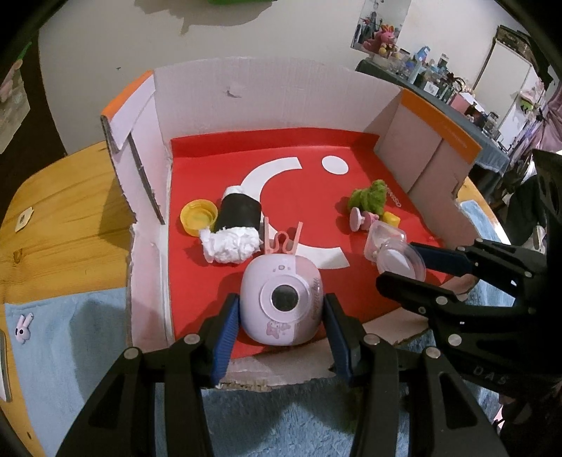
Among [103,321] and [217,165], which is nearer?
[103,321]

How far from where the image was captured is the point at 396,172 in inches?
9.35

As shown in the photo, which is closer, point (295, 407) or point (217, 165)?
point (295, 407)

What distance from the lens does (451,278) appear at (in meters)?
0.15

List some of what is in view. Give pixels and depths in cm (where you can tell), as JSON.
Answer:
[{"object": "small bunny charm", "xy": [23, 328]}, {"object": "black roll", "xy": [241, 211], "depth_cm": 15.5}, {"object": "wooden counter", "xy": [53, 218]}, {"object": "pink clip", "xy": [283, 242], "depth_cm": 15.4}]

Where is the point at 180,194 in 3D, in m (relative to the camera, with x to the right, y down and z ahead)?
(-0.092, -0.045, 0.178)

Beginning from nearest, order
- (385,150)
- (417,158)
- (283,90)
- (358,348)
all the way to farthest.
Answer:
(358,348), (283,90), (417,158), (385,150)

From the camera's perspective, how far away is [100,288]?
0.417ft

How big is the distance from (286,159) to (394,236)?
0.14 m

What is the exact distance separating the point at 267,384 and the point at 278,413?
5.0cm

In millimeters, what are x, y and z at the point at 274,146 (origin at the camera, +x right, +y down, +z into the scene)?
(-8, -110, 226)

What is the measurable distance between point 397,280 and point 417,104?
0.684 feet

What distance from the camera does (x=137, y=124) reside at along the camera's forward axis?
9.9 centimetres

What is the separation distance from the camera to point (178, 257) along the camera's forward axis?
14.7 cm

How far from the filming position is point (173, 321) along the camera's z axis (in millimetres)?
121

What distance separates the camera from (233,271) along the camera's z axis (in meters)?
0.15

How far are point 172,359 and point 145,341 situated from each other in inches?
1.26

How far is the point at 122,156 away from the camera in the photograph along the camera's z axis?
84 millimetres
